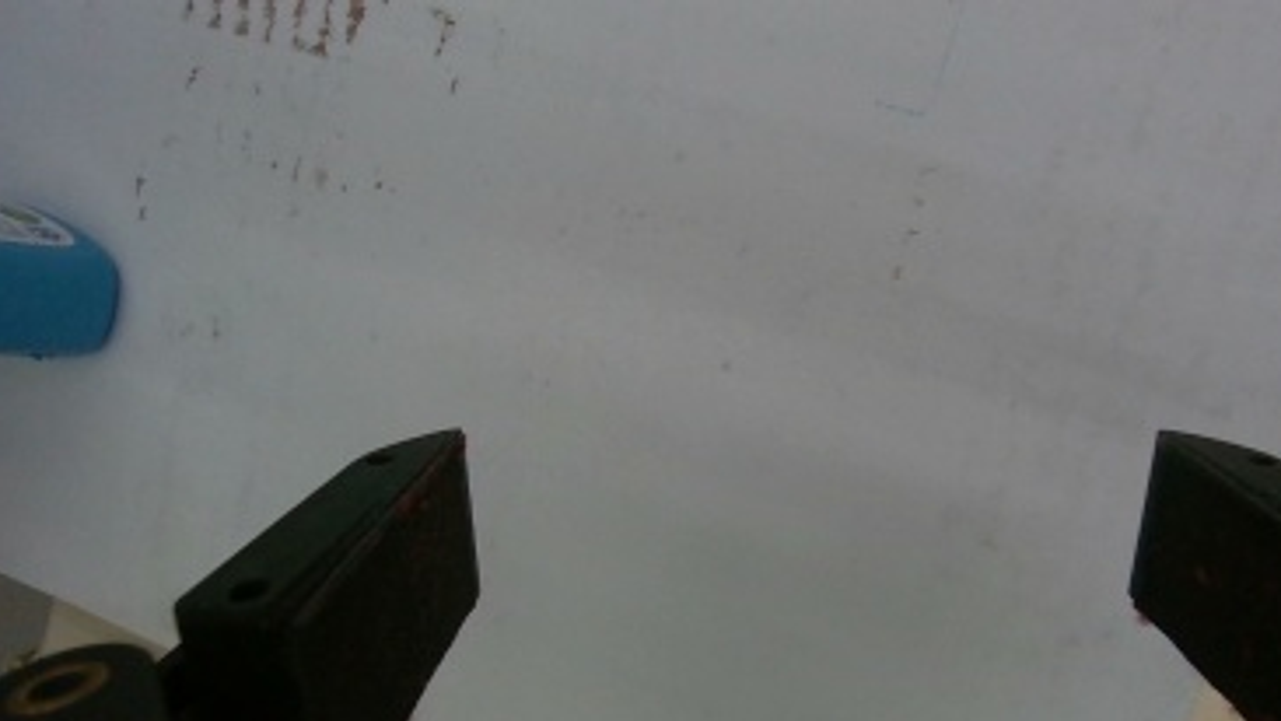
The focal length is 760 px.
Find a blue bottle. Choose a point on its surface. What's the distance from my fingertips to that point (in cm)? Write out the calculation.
Where the fingertips would meet: at (789, 478), depth ≈ 11.2 cm
Blue bottle: at (54, 274), depth ≈ 27.7 cm
Ahead = object depth − fingertip depth = 27.7 − 11.2 = 16.5 cm
Right of the fingertips ≈ -25.7 cm
Down from the fingertips ≈ -6.3 cm
Straight-line distance = √(ahead² + right² + down²) = √(16.5² + (-25.7)² + (-6.3)²) = 31.2 cm
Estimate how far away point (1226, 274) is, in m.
0.223
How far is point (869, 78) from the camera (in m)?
0.239
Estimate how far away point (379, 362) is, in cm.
28.2
